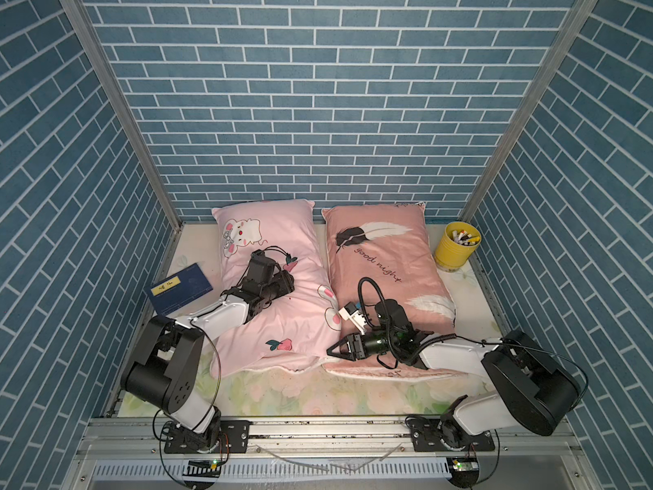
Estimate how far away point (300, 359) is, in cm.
85.8
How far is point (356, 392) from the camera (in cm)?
82.7
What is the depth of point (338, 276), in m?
0.992
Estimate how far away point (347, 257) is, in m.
1.037
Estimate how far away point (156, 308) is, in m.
0.980
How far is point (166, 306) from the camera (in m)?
0.981
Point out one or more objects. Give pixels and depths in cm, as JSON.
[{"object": "aluminium base rail", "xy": [408, 450], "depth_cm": 74.5}, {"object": "yellow pen holder cup", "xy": [457, 242], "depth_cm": 99.4}]
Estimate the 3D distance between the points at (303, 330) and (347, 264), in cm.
29.2
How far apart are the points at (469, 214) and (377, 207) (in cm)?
38.2
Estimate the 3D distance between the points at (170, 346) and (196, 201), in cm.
79.9
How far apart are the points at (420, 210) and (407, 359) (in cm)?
69.7
